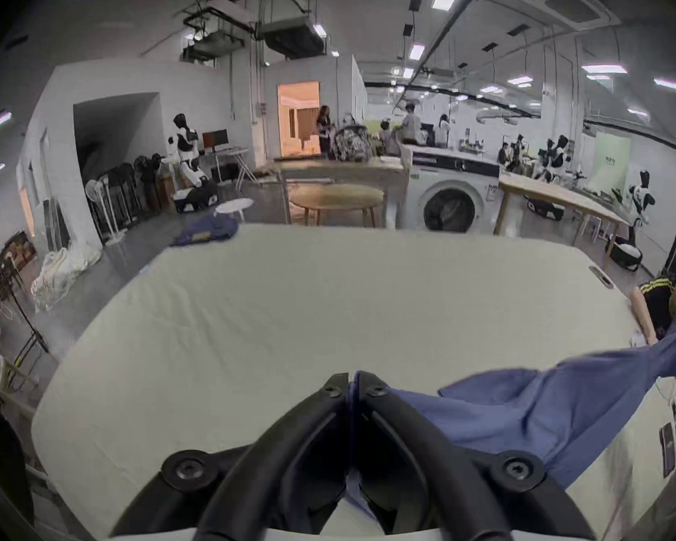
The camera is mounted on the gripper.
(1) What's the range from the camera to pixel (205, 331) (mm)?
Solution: It's 456 mm away.
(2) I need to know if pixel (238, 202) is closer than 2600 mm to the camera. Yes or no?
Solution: yes
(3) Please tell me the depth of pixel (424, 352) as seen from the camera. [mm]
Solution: 419 mm.
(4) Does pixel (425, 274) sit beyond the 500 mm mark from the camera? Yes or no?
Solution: yes
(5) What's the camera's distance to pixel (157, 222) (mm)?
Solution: I'd say 3010 mm.
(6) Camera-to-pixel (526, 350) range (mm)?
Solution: About 383 mm.
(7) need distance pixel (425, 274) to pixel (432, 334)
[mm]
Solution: Looks like 229 mm.
